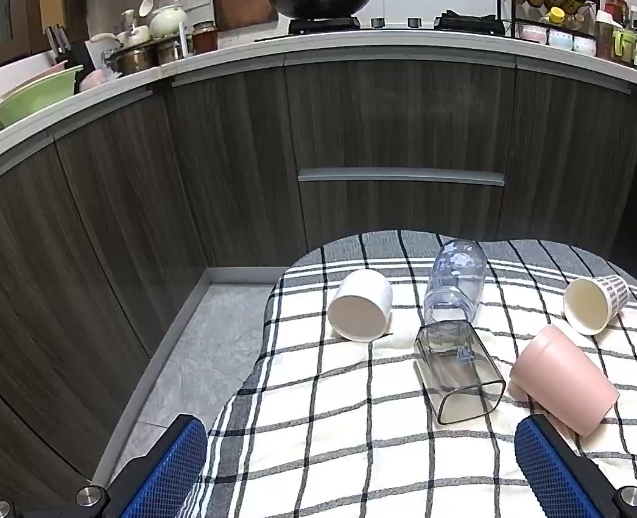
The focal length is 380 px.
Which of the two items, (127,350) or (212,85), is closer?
(127,350)

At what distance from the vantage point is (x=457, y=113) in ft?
2.909

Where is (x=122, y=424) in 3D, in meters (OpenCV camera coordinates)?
(-0.534, 0.410, 0.822)

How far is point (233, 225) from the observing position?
1.215m

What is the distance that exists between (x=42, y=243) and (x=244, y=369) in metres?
0.664

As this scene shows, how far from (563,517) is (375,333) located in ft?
1.166

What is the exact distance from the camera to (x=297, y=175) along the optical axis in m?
1.079

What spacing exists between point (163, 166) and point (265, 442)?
943 mm

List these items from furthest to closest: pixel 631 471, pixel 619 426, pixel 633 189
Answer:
pixel 633 189
pixel 619 426
pixel 631 471

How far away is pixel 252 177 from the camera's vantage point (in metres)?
1.107

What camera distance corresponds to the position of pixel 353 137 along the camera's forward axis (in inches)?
38.86

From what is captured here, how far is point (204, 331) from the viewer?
119.9 centimetres

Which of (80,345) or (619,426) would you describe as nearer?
(619,426)

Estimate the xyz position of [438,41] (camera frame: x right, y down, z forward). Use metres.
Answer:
(0.270, -0.544, 0.772)

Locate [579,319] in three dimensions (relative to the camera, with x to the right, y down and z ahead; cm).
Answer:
(33.8, 6.9, 39.7)

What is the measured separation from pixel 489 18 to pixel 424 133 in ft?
1.560

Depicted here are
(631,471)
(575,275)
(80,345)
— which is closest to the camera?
(631,471)

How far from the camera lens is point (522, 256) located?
0.534 meters

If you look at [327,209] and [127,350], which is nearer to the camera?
[127,350]

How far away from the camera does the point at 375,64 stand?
86.1 cm

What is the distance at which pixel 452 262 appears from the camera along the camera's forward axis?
428mm

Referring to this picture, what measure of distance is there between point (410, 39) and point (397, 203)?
475mm

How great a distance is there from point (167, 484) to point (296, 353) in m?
0.353
